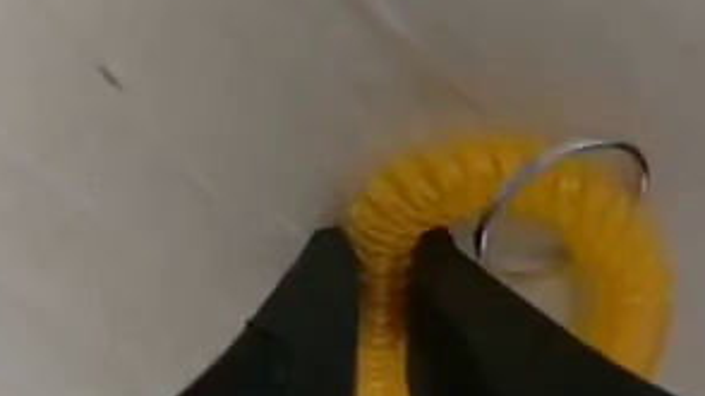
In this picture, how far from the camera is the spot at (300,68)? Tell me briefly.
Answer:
Somewhere near 9.2 centimetres.
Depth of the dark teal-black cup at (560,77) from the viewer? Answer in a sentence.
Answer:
I can't see the dark teal-black cup here.
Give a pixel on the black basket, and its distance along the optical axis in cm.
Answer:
I can't answer that: there isn't a black basket in the photo.
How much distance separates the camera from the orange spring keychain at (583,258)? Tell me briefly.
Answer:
Roughly 10.1 centimetres.
